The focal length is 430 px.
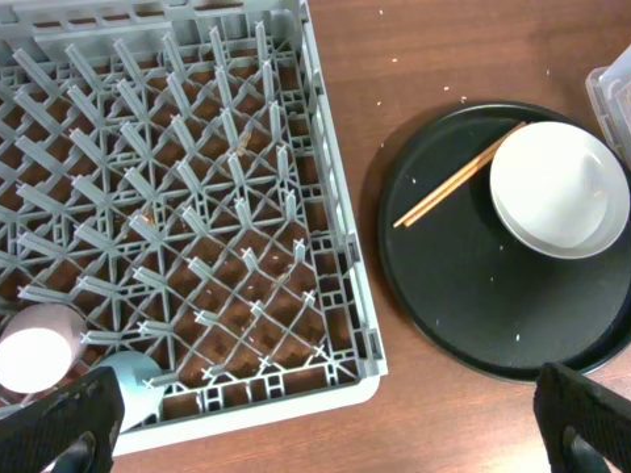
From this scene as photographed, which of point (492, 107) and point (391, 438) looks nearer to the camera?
point (391, 438)

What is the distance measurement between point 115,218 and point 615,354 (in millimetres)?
620

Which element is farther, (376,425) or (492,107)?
(492,107)

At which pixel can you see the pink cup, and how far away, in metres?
(38,355), 0.379 metres

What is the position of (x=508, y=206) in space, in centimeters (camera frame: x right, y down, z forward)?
(25.1, -3.9, 54.4)

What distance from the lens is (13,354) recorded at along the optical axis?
0.375 m

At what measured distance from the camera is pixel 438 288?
0.517 m

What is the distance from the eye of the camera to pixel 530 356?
1.636 ft

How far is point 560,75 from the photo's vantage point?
0.607 m

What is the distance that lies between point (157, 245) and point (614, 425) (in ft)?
1.618

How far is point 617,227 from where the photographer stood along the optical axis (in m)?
0.529

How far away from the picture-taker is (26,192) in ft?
1.464

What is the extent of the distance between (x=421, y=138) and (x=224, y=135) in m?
0.254

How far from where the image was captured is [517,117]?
1.880ft

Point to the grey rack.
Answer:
[345, 237]

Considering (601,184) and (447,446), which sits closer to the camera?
(447,446)

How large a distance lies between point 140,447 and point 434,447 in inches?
12.40

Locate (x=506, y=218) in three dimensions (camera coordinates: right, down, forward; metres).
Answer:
(0.243, -0.023, 0.532)

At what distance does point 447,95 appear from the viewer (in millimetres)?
591
